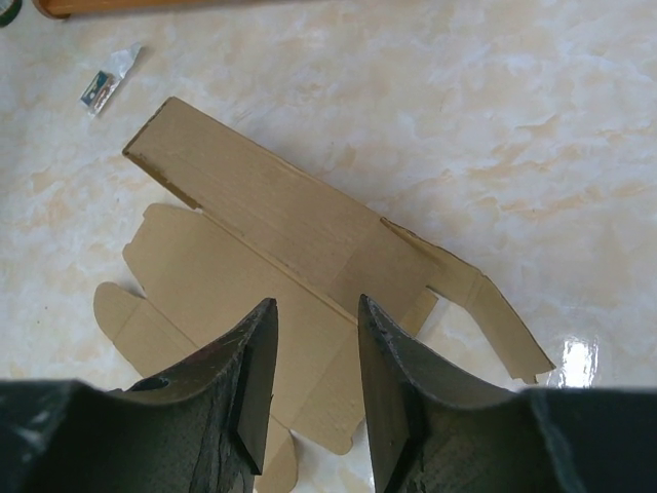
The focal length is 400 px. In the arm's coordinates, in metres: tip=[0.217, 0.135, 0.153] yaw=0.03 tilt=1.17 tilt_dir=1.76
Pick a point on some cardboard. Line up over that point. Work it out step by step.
Cardboard: at (274, 233)
Where the gripper would land: (392, 331)
Error right in the picture ≈ -0.044 m
Error up in the picture ≈ 0.046 m
Picture right, in the arm's axes = (cos(yaw), sin(yaw)) = (cos(0.03), sin(0.03)) = (1.000, 0.030)
Picture up, in the arm's axes = (-sin(yaw), cos(yaw)) = (-0.030, 1.000)
Move = error right * picture right + error up * picture up = -0.044 * (1.000, 0.030) + 0.046 * (-0.030, 1.000) = (-0.045, 0.045) m
Target = tip + move = (0.217, 0.135) + (-0.045, 0.045) = (0.172, 0.180) m
Length of the move = sqrt((-0.045)^2 + 0.045^2) = 0.064 m
Lined up already (within 0.02 m)? 0.064 >= 0.02, so no
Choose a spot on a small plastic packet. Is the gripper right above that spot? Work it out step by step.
Small plastic packet: at (113, 72)
Where the gripper would land: (392, 331)
Error right in the picture ≈ -0.288 m
Error up in the picture ≈ 0.279 m
Picture right, in the arm's axes = (cos(yaw), sin(yaw)) = (cos(0.03), sin(0.03)) = (1.000, 0.030)
Picture up, in the arm's axes = (-sin(yaw), cos(yaw)) = (-0.030, 1.000)
Move = error right * picture right + error up * picture up = -0.288 * (1.000, 0.030) + 0.279 * (-0.030, 1.000) = (-0.296, 0.270) m
Target = tip + move = (0.217, 0.135) + (-0.296, 0.270) = (-0.079, 0.405) m
Length of the move = sqrt((-0.296)^2 + 0.270^2) = 0.401 m
Lined up (within 0.02 m)? 0.401 >= 0.02, so no
